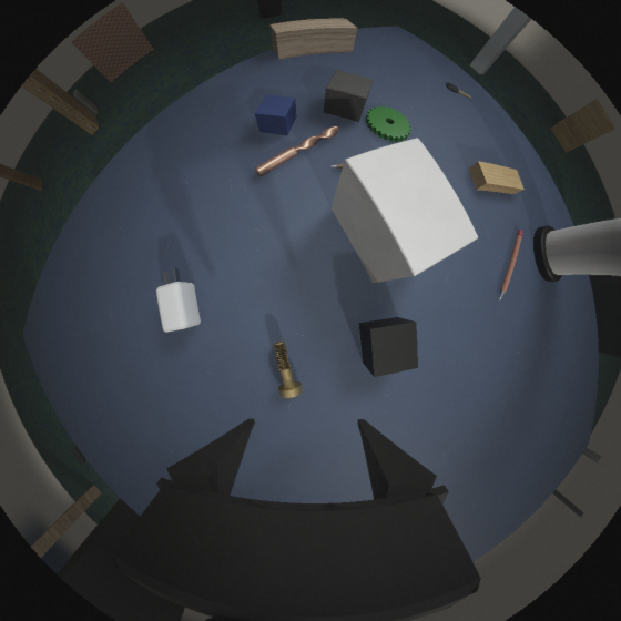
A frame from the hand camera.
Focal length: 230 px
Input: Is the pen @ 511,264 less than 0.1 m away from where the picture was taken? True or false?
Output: False
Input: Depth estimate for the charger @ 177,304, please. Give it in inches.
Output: It's about 7.1 in away.
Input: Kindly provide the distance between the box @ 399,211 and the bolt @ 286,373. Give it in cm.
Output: About 16.5 cm apart.
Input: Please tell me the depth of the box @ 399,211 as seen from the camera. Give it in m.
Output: Its depth is about 0.124 m.
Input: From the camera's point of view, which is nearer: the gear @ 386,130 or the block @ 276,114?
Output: Closer: the block
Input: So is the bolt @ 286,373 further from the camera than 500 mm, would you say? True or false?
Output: False
